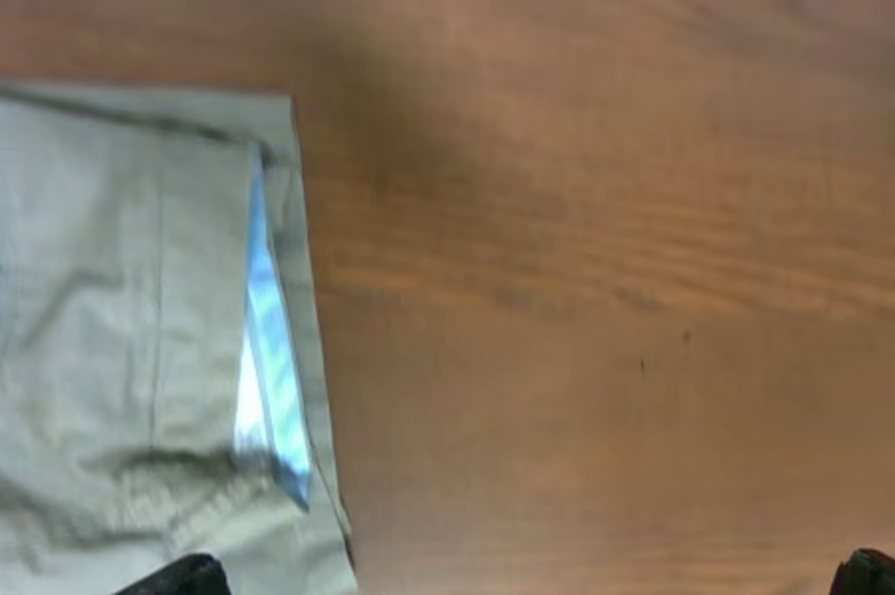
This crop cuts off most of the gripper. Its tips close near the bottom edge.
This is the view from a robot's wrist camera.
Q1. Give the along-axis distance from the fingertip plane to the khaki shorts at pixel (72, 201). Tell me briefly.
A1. 8.4 in from the fingertips.

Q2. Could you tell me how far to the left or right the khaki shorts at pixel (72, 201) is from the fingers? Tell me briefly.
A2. It comes to 8.0 in left.

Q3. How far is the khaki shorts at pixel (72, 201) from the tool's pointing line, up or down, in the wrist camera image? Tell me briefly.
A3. Jog 0.4 in up.

